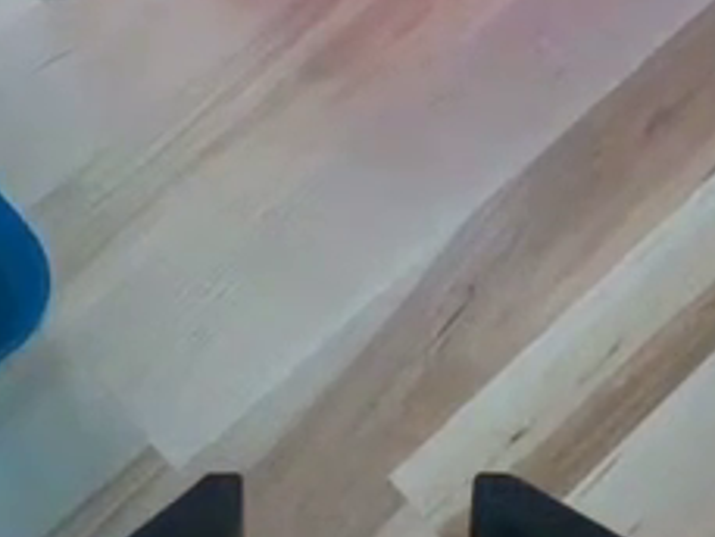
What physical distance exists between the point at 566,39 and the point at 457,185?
64mm

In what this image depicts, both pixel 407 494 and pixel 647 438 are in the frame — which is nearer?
pixel 407 494

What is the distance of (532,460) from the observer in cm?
32.7

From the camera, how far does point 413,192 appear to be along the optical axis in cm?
33.0

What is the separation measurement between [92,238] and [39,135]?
35mm

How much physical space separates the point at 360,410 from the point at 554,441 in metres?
0.07

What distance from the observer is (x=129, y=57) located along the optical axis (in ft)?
1.03

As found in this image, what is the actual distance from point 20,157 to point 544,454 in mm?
189

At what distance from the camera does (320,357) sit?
315mm

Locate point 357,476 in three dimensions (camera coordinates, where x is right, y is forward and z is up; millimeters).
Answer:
(0, 312, -65)

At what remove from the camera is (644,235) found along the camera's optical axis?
0.35 metres

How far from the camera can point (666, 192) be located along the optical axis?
0.35 metres

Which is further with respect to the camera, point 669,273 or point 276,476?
point 669,273

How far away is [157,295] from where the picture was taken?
30.5 centimetres

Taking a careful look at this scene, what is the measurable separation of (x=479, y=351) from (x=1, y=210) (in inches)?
6.04

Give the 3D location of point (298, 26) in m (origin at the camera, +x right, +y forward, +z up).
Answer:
(-0.020, 0.328, 0.076)

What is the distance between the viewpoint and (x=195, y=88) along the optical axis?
317 mm

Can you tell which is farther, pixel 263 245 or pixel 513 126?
pixel 513 126

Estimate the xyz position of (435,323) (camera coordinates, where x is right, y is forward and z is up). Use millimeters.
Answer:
(24, 326, -18)

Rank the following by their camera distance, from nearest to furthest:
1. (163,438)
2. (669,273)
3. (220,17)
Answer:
(163,438)
(220,17)
(669,273)

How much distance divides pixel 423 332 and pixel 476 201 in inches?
1.84

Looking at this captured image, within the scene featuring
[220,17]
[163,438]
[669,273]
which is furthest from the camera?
[669,273]

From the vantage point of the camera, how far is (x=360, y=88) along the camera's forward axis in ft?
1.08
